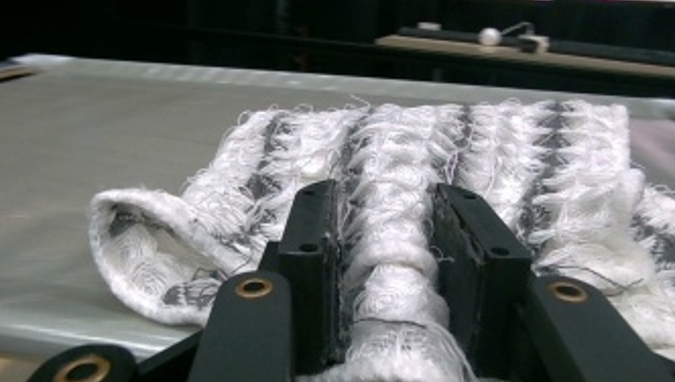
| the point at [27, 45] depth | 48.8 inches |
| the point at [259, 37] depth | 51.1 inches |
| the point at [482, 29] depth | 61.4 inches |
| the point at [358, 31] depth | 63.8 inches |
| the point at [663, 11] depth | 52.3 inches |
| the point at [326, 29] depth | 73.2 inches |
